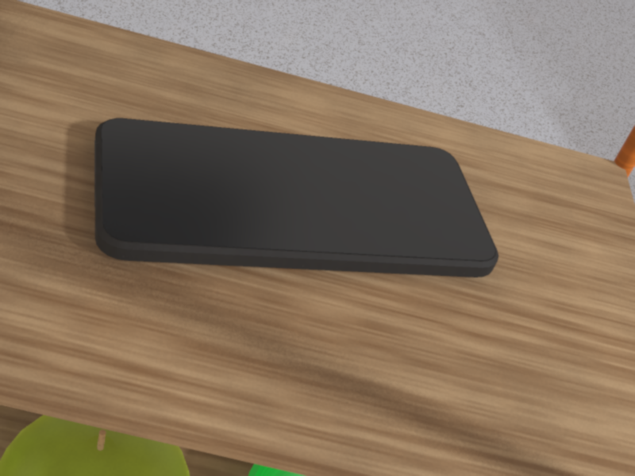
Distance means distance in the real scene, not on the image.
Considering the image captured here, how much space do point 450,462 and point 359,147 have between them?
5.39 inches

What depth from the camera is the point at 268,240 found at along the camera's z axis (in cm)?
30.4

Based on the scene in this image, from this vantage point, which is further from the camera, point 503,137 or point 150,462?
point 503,137

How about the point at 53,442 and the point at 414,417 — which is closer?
the point at 414,417

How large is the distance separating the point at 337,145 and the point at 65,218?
0.358ft

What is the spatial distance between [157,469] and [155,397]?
114 millimetres

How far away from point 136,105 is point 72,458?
0.137 m

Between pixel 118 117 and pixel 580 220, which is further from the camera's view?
pixel 580 220

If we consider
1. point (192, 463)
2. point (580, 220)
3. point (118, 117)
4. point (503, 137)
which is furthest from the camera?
point (192, 463)

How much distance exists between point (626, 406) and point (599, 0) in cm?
254.0

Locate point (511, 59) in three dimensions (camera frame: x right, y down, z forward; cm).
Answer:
(47.1, -43.2, 222.1)

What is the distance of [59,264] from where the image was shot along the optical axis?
11.21 inches

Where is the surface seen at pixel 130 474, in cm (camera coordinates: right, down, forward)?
(-7.2, 9.0, 35.1)

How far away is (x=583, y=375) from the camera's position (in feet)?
1.001

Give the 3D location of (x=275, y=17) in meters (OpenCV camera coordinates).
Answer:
(-0.097, -0.505, 2.091)

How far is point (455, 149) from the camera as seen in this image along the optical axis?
1.270 ft

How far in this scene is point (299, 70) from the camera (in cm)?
194.8

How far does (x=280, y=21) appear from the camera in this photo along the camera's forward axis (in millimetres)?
2081

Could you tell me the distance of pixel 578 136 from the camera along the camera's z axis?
2.030m

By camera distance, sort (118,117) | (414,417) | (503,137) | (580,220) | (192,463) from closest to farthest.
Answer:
(414,417) < (118,117) < (580,220) < (503,137) < (192,463)

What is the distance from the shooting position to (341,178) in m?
0.339

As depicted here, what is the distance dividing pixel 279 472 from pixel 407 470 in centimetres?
18.7

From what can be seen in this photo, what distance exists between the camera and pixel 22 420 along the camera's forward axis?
440 mm
